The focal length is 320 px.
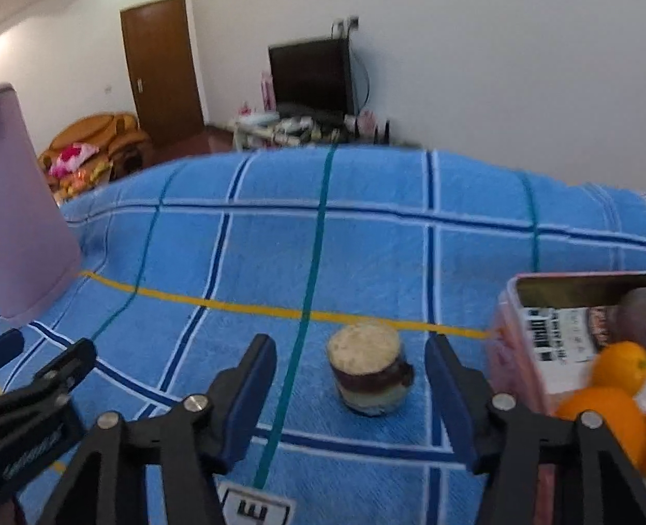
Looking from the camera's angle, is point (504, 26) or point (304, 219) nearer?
point (304, 219)

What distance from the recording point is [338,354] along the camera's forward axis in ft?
0.46

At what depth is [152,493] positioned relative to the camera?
0.11 m

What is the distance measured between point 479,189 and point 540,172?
1086mm

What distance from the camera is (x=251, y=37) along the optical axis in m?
2.19

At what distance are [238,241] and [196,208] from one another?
5.6cm

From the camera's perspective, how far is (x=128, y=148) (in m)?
2.67

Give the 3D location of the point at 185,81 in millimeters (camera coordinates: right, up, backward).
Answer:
(-1932, 2446, -3528)

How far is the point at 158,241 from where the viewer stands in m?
0.25

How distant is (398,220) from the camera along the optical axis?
0.22m

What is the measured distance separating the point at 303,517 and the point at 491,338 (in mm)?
134

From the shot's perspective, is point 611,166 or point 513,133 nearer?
point 611,166

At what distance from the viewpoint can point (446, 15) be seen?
36.79 inches

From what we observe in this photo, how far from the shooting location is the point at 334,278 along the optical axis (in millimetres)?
213

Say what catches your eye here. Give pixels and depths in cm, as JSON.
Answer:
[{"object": "pink tin", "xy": [506, 321], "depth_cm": 13.4}, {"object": "small layered jar", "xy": [369, 373], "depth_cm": 12.8}, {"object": "white label", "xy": [255, 523], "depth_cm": 10.4}]

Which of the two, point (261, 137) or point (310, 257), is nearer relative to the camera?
point (310, 257)

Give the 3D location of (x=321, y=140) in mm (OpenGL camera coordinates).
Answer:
(-16, 610, -1515)
